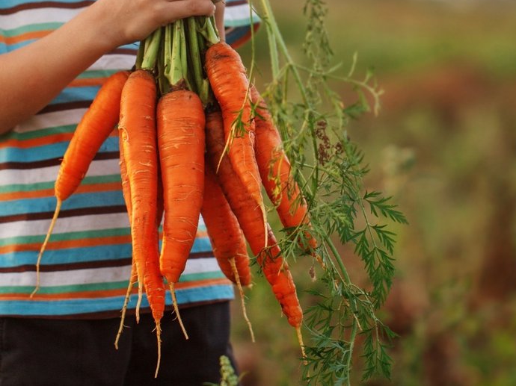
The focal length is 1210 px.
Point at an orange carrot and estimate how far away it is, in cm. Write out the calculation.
Pixel: (143, 186)
Endpoints: (134, 72), (155, 374)
Span in the image = sqrt((155 - 134)^2 + (374 - 72)^2) = 303 px
True span: about 26.0 cm
Distance from the camera = focal length * true span / span in the image = 1210 * 26.0 / 303 = 103.8 cm
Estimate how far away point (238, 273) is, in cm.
107.5
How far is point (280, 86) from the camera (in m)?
0.933
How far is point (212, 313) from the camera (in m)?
1.151
